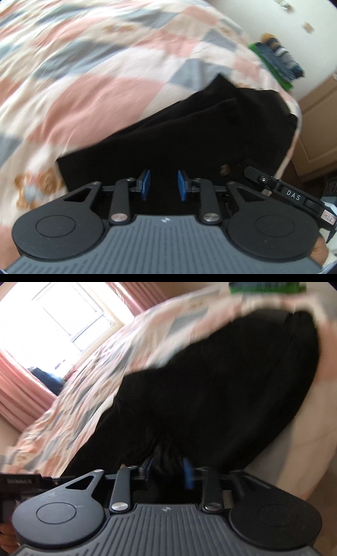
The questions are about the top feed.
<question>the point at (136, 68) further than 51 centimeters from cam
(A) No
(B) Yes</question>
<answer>A</answer>
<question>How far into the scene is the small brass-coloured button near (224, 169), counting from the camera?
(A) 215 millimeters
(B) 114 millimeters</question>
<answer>A</answer>
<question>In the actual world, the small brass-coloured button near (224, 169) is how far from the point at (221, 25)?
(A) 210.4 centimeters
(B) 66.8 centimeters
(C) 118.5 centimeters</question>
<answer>B</answer>
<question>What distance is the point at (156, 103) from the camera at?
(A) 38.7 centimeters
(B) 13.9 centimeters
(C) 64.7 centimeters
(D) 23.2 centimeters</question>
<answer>D</answer>
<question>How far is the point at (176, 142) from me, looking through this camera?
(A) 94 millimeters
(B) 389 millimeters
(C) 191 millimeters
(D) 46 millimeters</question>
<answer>C</answer>
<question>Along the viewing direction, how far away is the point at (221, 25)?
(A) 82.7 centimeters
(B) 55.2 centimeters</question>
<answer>B</answer>
